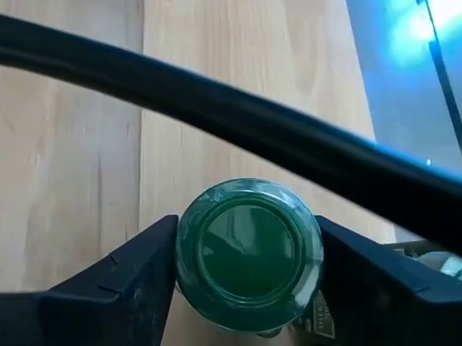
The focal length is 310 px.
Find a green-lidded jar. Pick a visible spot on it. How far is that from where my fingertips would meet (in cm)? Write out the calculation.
Where the fingertips would meet: at (245, 227), depth ≈ 10.9 cm
Green-lidded jar: at (249, 252), depth ≈ 8.8 cm
Ahead = object depth - fingertip depth = 8.8 - 10.9 = -2.1 cm
Right of the fingertips ≈ -0.1 cm
Down from the fingertips ≈ 0.3 cm
Straight-line distance = sqrt(ahead^2 + right^2 + down^2) = sqrt((-2.1)^2 + (-0.1)^2 + 0.3^2) = 2.1 cm
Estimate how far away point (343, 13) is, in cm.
30.8
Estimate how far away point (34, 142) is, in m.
0.229
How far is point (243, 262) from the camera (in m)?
0.087
